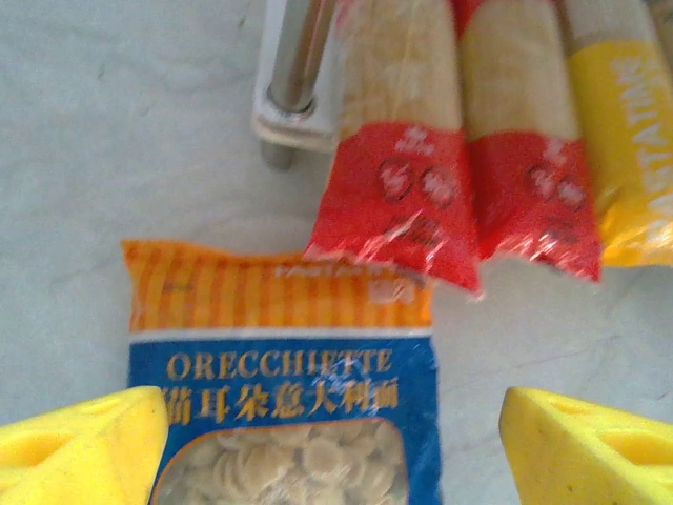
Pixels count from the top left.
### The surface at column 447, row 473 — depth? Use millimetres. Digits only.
259

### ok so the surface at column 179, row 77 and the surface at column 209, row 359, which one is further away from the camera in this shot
surface at column 179, row 77

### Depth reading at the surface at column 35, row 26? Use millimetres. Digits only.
285

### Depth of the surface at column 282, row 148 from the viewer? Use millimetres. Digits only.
274

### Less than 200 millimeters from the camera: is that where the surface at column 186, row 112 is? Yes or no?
No

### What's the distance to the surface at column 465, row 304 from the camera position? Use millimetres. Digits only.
299

